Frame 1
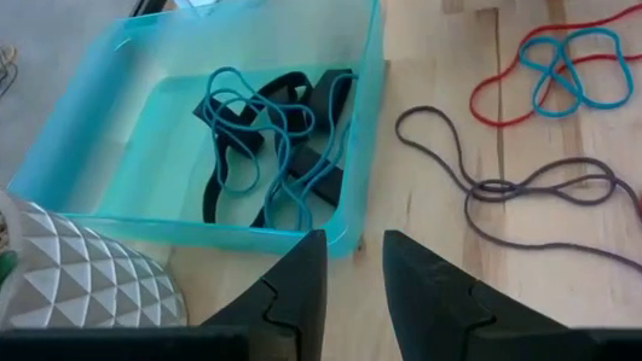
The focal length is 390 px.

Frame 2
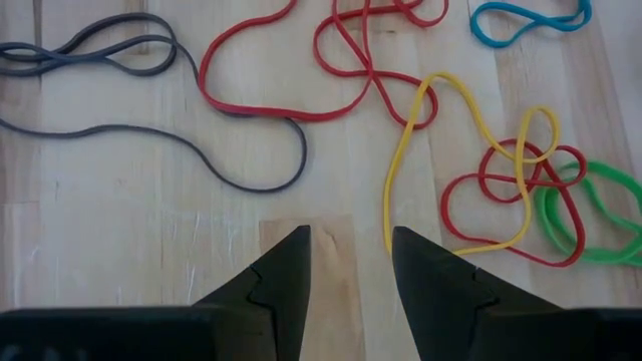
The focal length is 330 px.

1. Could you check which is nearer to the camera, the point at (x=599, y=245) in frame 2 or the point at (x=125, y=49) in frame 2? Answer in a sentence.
Looking at the point at (x=599, y=245) in frame 2 and the point at (x=125, y=49) in frame 2, the camera sits closer to the point at (x=125, y=49) in frame 2.
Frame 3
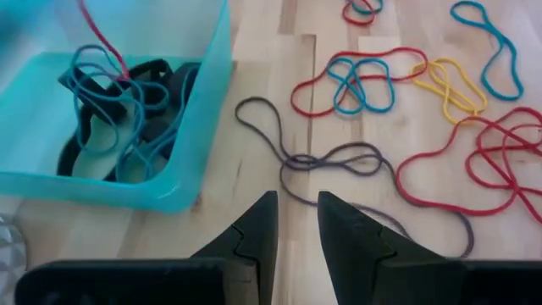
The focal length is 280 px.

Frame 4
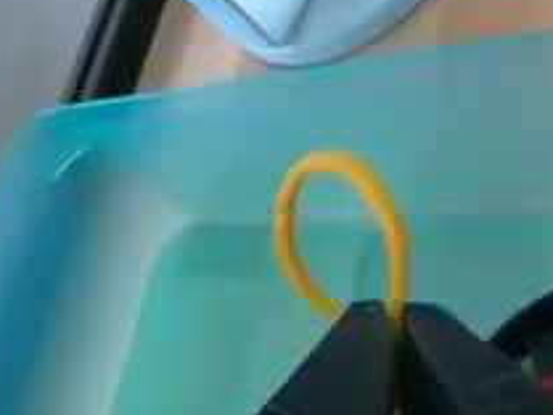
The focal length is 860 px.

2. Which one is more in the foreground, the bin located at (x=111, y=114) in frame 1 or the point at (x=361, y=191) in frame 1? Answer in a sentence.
Of the point at (x=361, y=191) in frame 1 and the bin located at (x=111, y=114) in frame 1, the one nearer the lens is the point at (x=361, y=191) in frame 1.
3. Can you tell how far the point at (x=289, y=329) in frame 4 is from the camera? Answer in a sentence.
The camera is separated from the point at (x=289, y=329) in frame 4 by 26.4 cm.
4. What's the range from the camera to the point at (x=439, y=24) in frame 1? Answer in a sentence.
The camera is separated from the point at (x=439, y=24) in frame 1 by 31.1 cm.
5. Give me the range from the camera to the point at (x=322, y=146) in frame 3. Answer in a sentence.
The distance from the camera to the point at (x=322, y=146) in frame 3 is 22.7 cm.
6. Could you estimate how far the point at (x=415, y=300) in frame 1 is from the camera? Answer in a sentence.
By my estimate, the point at (x=415, y=300) in frame 1 is 8.1 cm from the camera.
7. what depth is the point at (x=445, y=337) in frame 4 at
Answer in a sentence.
The point at (x=445, y=337) in frame 4 appears at a camera distance of 9.3 cm.
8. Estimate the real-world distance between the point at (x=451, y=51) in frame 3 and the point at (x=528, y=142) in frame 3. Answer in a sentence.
The point at (x=451, y=51) in frame 3 and the point at (x=528, y=142) in frame 3 sit about 11.2 cm from each other.
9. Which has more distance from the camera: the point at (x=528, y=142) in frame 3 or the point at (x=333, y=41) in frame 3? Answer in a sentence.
Between the point at (x=333, y=41) in frame 3 and the point at (x=528, y=142) in frame 3, the one lying at greater depth is the point at (x=333, y=41) in frame 3.
